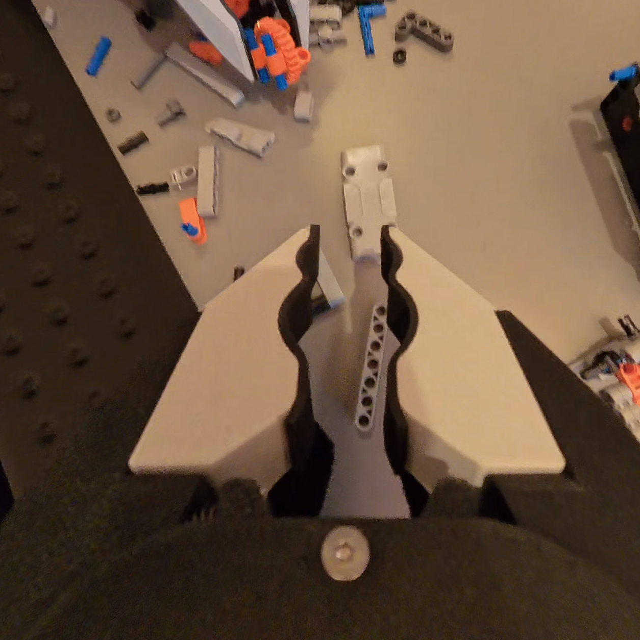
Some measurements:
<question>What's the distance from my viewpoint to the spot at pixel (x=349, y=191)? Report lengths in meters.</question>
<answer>0.196 metres</answer>
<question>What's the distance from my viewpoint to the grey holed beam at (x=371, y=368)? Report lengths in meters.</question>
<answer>0.189 metres</answer>
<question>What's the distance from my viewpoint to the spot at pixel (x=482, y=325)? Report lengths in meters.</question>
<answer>0.088 metres</answer>
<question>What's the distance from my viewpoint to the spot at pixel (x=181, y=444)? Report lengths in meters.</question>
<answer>0.070 metres</answer>
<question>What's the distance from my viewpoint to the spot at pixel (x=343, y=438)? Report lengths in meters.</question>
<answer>0.191 metres</answer>
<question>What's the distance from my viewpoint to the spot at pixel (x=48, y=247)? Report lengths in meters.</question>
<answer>0.202 metres</answer>
